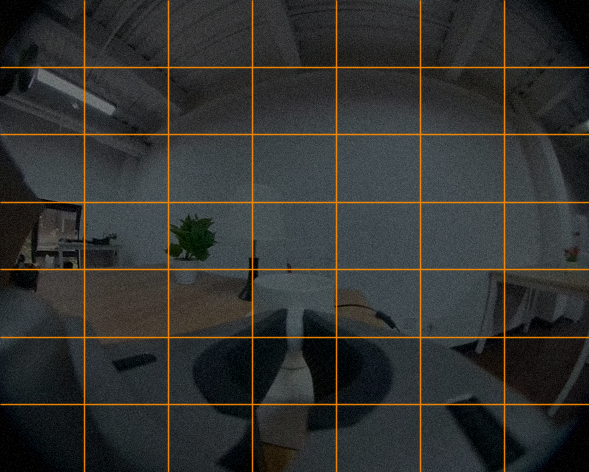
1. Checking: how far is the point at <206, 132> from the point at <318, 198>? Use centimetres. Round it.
161 cm
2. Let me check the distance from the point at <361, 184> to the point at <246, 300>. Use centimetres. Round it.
102 cm
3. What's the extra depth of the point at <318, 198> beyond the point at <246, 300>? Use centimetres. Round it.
62 cm
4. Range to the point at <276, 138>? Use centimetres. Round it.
121 cm
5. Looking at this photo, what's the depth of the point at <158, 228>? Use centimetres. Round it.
160 cm
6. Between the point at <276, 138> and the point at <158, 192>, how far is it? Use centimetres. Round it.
180 cm
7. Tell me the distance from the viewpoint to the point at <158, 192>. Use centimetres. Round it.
166 cm
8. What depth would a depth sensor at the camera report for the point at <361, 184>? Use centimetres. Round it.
101 cm
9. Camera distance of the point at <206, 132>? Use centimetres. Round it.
147 cm
